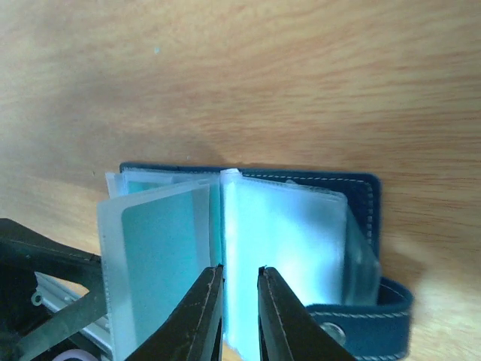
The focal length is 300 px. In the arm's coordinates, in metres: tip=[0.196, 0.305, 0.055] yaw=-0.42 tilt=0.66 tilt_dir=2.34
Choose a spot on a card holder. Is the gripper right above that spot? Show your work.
Card holder: pixel (371, 327)
Going straight down, the gripper lands at: (291, 244)
Error right in the picture ≈ 0.037 m
Error up in the picture ≈ -0.013 m
Picture right, in the arm's axes = (cos(yaw), sin(yaw)) = (cos(-0.42), sin(-0.42)) = (0.913, -0.408)
Picture up, in the arm's axes = (-sin(yaw), cos(yaw)) = (0.408, 0.913)
Move = error right × picture right + error up × picture up = 0.037 × (0.913, -0.408) + (-0.013) × (0.408, 0.913) = (0.028, -0.027) m
New position = tip + move = (0.196, 0.305) + (0.028, -0.027) = (0.224, 0.278) m
Length of the move = √(0.028² + (-0.027)²) = 0.039 m
Lined up (within 0.02 m)? 0.039 ≥ 0.02, so no
